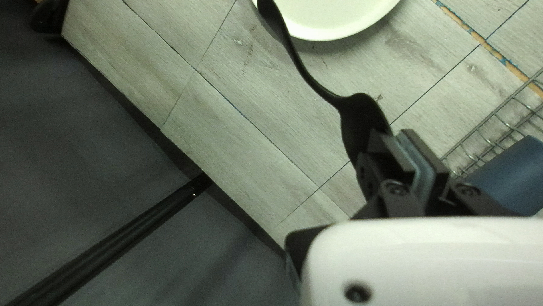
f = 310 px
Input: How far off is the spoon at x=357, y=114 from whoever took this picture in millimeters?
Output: 168 millimeters.
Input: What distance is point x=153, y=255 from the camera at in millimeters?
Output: 538 millimeters.
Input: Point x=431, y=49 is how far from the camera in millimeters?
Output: 408 millimeters.
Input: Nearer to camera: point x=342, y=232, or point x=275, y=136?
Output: Point x=342, y=232.
